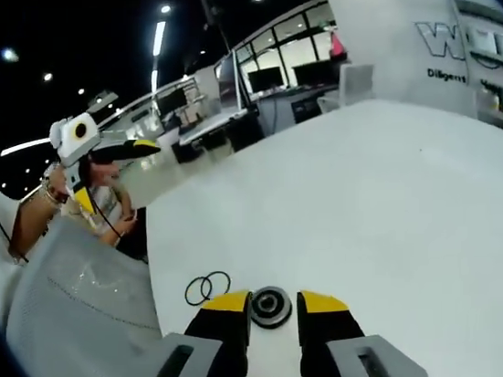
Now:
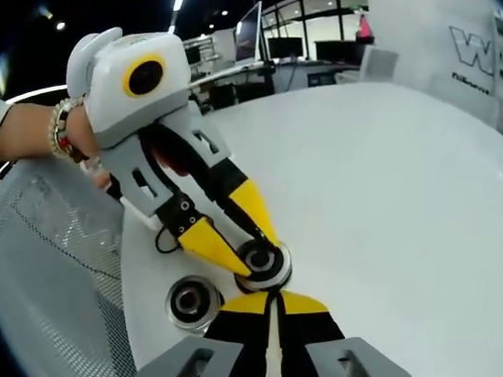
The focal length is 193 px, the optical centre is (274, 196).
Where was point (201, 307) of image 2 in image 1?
hidden
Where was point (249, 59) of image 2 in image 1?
[233, 108]
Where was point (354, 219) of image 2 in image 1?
[341, 257]
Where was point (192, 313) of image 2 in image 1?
hidden
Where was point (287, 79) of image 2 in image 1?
[272, 112]
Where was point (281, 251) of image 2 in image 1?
[282, 296]
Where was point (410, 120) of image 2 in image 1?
[390, 141]
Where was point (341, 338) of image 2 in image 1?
on the gripper
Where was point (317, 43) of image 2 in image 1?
[295, 68]
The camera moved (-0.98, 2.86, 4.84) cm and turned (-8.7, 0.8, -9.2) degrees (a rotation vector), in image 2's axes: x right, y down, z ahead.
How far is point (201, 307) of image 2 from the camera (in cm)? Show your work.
Same point in image 1: hidden, so can't triangulate
Depth by eye ≈ 10.5 cm
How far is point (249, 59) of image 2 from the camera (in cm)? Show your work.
Same point in image 1: (233, 108)
Lens distortion: too large to triangulate
Depth by eye ≈ 55.0 cm
